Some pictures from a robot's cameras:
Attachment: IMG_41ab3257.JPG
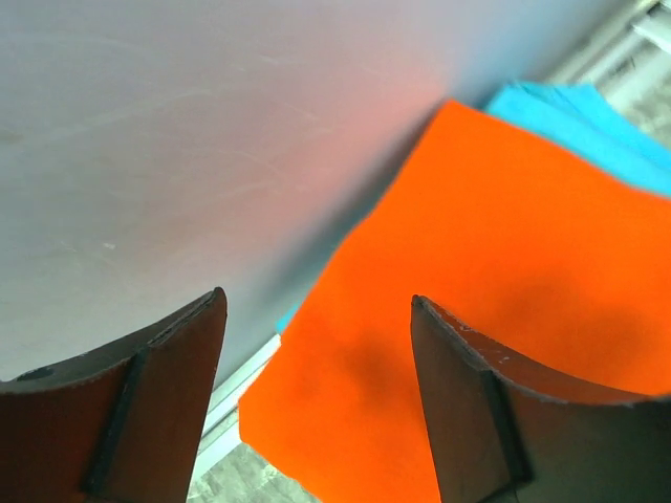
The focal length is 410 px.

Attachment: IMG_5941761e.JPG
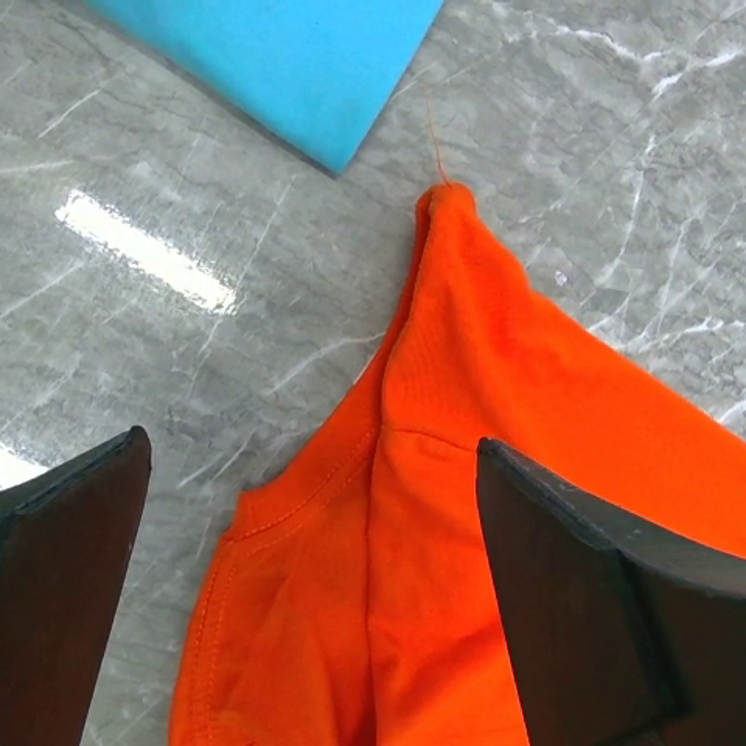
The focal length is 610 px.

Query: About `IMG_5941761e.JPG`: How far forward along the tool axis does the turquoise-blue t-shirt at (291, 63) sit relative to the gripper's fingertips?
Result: 6.8 inches along the approach axis.
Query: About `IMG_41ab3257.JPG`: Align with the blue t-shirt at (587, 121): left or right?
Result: Going by the photo, right.
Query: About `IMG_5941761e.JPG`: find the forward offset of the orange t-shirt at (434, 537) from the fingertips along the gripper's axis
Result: Roughly 1.7 inches.
